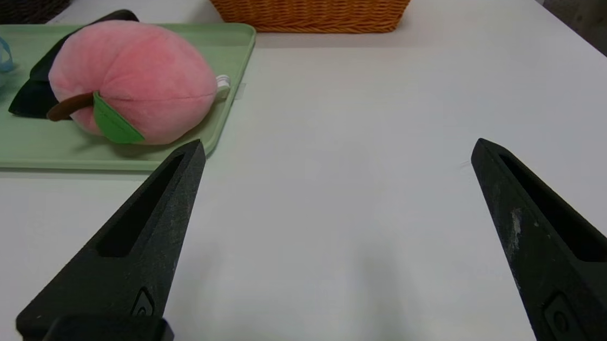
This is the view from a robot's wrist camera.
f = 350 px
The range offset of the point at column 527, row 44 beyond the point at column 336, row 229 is 0.178m.
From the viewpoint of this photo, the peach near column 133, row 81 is 0.238m away.
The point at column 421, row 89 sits 0.340m from the camera.
